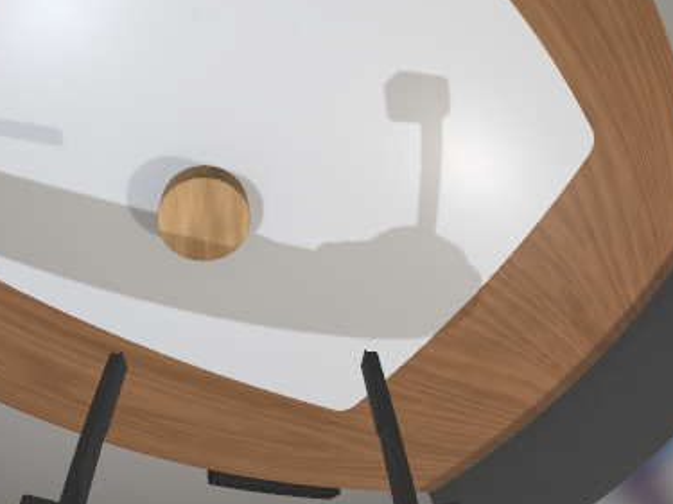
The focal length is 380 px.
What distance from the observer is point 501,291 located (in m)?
0.385

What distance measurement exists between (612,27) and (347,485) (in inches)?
28.05

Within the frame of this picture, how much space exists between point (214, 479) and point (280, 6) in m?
1.587

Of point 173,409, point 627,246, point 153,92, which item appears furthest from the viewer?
point 627,246

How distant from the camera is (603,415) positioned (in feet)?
1.762

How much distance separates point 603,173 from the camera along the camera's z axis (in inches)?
13.48

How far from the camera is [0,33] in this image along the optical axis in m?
0.141

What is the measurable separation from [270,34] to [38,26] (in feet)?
0.475

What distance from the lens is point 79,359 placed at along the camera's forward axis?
0.952 feet

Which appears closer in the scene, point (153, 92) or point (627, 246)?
point (153, 92)

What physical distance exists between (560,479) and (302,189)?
27.15 inches

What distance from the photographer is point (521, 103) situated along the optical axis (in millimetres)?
272

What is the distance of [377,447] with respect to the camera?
1.668 ft

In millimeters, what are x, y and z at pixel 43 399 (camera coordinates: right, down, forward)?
(-308, 164, 306)

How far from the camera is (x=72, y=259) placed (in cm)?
23.8

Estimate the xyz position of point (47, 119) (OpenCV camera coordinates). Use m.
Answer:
(-0.178, -0.086, 0.182)

